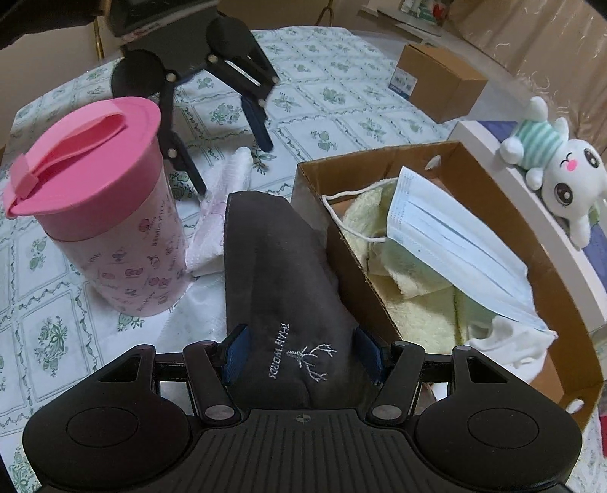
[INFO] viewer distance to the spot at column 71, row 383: 14.5 centimetres.
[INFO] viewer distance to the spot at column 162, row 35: 15.6 centimetres.
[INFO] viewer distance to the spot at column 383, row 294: 20.9 centimetres.
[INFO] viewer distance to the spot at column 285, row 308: 14.5 centimetres.
